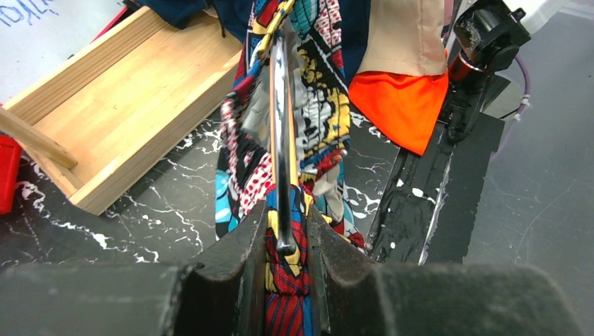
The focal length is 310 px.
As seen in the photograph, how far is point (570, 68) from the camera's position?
547 mm

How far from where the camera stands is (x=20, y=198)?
46.0 centimetres

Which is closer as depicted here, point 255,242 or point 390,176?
point 255,242

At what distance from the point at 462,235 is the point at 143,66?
0.601 metres

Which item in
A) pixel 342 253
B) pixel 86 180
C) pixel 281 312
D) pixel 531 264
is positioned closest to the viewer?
pixel 342 253

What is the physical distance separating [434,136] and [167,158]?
1.406 ft

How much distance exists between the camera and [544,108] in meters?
0.513

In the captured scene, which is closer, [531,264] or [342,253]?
[342,253]

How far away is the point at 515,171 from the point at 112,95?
67.5cm

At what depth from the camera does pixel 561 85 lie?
532mm

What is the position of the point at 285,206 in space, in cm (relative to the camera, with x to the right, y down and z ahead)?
(-0.5, 1.6, 12.3)

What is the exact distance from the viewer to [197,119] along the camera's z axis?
19.65 inches

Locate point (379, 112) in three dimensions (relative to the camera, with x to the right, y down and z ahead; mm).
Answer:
(136, -92, 504)

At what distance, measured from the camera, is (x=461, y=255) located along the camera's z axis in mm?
414

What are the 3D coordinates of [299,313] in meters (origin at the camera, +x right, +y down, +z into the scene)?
(0.001, 0.050, 0.104)

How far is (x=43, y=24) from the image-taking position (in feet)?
1.669

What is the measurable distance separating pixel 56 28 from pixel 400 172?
63.1 cm

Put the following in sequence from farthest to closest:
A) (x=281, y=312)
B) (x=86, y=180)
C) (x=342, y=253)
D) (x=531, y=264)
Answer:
(x=86, y=180)
(x=531, y=264)
(x=281, y=312)
(x=342, y=253)

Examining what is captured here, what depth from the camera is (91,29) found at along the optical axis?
55.7cm

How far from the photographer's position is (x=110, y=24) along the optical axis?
576mm

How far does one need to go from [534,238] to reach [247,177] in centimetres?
44.4

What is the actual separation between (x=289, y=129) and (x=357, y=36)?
1.306 feet

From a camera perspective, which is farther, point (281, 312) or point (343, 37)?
point (343, 37)
